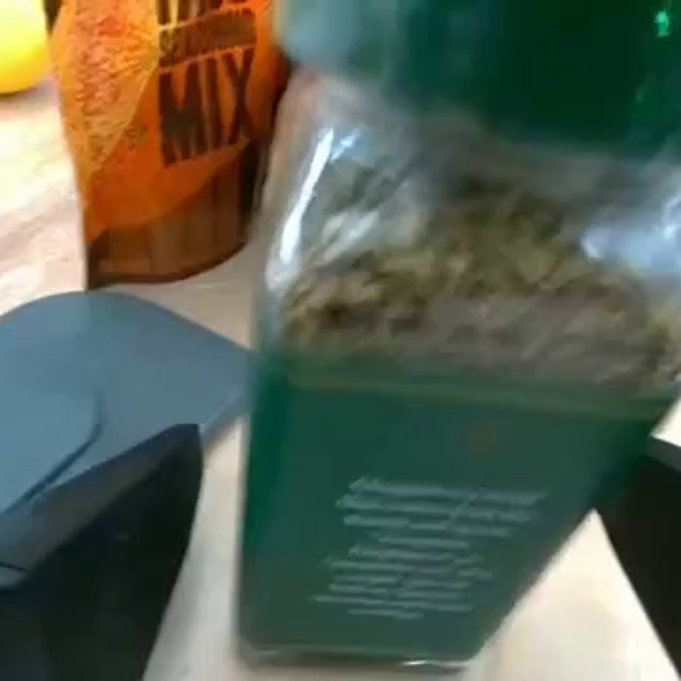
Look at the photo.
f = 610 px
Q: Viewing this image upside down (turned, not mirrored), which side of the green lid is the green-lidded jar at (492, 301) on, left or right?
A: right
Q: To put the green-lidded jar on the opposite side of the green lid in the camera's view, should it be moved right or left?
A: right
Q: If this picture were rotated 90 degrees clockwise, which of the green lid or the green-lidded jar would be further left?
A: the green-lidded jar
